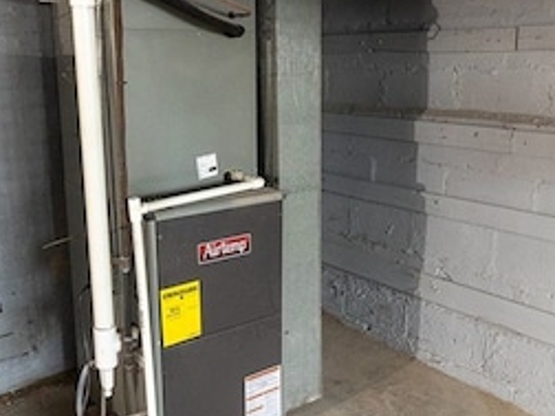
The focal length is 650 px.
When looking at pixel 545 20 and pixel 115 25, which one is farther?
pixel 545 20

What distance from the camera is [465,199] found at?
264 centimetres

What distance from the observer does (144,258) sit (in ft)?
6.13

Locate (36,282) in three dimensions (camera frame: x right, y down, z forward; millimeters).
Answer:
(-976, 301, 2598)

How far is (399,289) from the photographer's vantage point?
2.99 m

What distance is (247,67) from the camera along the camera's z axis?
2193 mm

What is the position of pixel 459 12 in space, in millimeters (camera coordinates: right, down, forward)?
(695, -756, 2551)

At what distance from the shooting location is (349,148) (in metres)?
3.16

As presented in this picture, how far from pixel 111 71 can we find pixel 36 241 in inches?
38.7

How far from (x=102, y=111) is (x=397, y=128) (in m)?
1.42

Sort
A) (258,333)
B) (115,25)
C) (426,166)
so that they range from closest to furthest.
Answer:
(115,25), (258,333), (426,166)

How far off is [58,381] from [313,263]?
3.91 ft

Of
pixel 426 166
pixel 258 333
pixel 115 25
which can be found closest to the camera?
pixel 115 25

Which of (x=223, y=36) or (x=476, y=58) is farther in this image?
(x=476, y=58)

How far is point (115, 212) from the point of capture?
1957 mm

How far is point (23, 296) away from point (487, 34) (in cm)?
206

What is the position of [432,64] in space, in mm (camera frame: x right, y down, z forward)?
(627, -583, 2688)

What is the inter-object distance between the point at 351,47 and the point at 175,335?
1706 mm

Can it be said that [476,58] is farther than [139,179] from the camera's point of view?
Yes

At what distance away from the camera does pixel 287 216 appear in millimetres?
2358

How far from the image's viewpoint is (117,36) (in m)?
1.81

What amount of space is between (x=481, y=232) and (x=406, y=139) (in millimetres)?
520

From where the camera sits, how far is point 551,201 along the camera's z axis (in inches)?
92.6
